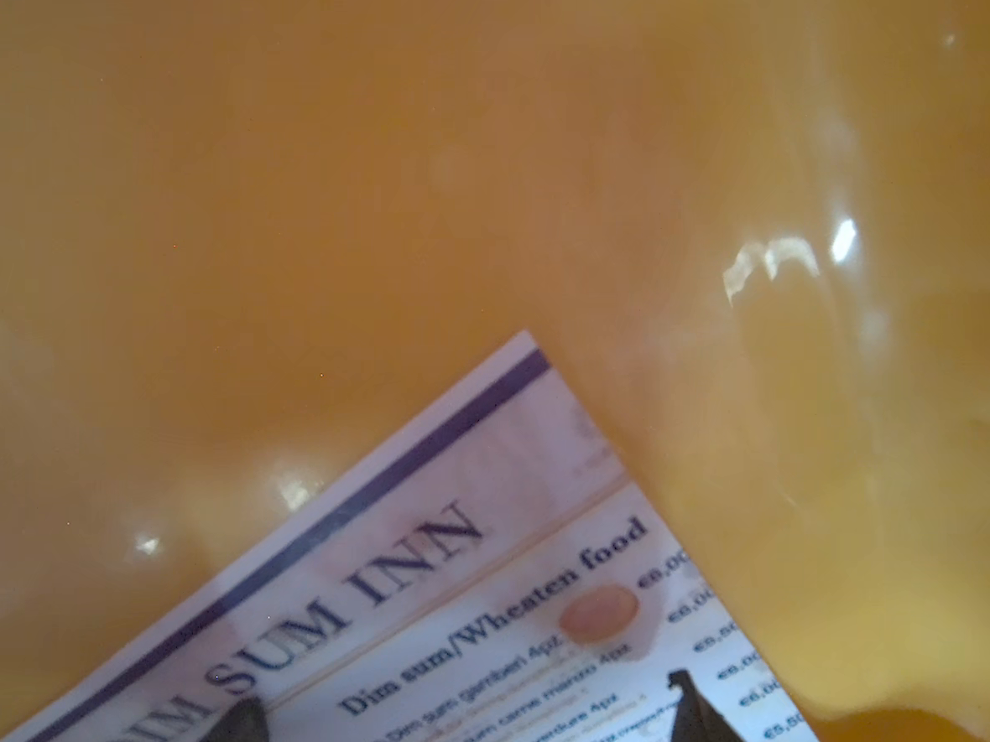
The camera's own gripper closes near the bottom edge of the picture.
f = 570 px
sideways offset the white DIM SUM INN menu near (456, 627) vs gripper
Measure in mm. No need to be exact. left: 2 mm
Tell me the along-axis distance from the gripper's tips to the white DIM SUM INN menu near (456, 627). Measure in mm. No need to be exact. 5 mm
